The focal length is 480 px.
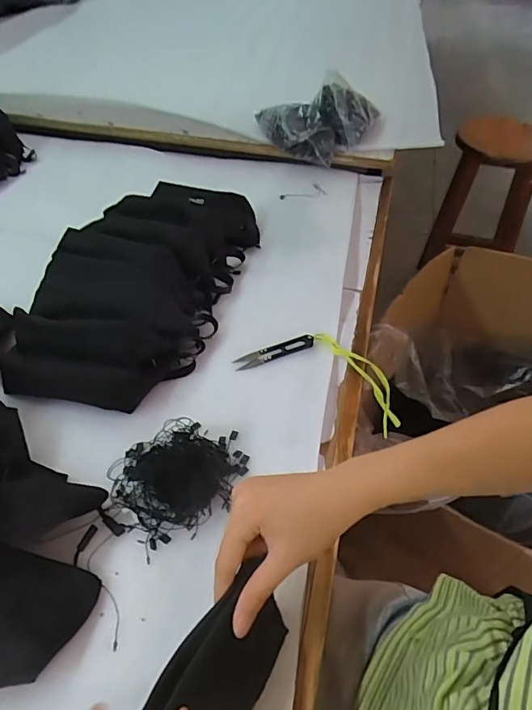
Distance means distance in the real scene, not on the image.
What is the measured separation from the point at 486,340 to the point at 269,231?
0.729 meters

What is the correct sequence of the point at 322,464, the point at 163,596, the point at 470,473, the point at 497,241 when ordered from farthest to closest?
the point at 497,241
the point at 322,464
the point at 163,596
the point at 470,473

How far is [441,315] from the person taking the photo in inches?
48.16

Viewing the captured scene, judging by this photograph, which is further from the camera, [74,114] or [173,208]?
[74,114]

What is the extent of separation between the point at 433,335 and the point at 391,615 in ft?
3.099

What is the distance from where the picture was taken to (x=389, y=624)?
0.444 m

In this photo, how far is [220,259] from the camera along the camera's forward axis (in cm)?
68.2

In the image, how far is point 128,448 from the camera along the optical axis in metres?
0.502

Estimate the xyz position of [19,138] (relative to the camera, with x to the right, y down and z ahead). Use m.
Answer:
(-0.468, -0.410, 0.907)

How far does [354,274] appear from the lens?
0.705 m

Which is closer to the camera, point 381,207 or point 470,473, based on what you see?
point 470,473

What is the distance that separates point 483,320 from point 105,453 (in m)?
0.984

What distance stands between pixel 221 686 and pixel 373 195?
784 mm

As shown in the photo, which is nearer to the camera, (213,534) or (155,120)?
(213,534)

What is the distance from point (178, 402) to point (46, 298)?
0.624 ft

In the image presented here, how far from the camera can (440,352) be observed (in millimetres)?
1328

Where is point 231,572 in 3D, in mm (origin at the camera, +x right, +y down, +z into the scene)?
(-24, 152, 334)

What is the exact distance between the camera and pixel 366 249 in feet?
2.474

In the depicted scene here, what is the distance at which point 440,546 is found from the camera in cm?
74.3

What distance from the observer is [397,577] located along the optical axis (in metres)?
0.749

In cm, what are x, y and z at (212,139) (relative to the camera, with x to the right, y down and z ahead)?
(-10.1, -40.4, 89.8)

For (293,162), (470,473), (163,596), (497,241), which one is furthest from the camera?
(497,241)

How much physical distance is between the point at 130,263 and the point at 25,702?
1.411ft
